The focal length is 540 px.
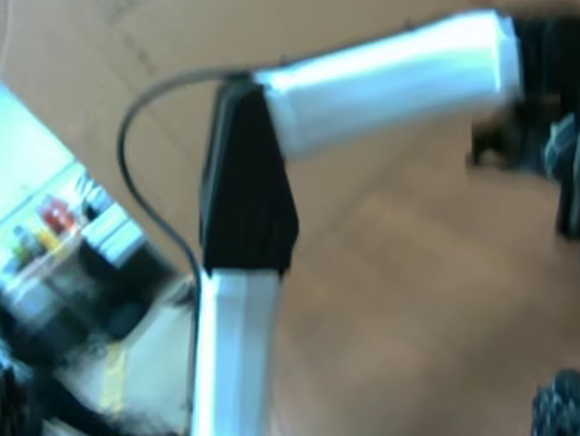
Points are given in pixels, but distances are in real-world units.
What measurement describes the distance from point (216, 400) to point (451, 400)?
0.280m

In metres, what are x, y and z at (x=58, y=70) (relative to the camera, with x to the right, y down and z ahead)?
(-0.324, -0.207, 0.744)

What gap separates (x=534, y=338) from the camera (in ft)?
1.856

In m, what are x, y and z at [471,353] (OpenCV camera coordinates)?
(0.200, 0.149, 0.602)

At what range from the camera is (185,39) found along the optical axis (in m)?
0.791

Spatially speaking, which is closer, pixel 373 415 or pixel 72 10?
pixel 373 415

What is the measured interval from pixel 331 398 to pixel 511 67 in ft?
1.519

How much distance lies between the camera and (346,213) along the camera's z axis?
3.357 ft

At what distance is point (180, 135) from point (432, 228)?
1.353ft

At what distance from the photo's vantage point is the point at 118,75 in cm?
77.4

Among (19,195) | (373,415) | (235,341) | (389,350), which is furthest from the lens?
(19,195)

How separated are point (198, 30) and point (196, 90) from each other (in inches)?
3.47

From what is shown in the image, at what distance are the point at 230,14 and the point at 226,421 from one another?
60.5cm

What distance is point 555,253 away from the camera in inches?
25.09

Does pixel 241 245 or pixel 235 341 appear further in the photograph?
pixel 235 341

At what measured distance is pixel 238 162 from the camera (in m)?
0.337

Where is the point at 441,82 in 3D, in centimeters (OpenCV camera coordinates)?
(10.2, -9.2, 36.1)

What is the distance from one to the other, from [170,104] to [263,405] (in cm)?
52.3

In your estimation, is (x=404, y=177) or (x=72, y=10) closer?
(x=72, y=10)

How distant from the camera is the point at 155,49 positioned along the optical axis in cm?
78.1

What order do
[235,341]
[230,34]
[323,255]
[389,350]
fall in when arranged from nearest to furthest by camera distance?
1. [235,341]
2. [389,350]
3. [230,34]
4. [323,255]

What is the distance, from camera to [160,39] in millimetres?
779

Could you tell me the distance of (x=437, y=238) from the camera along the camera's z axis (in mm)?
803
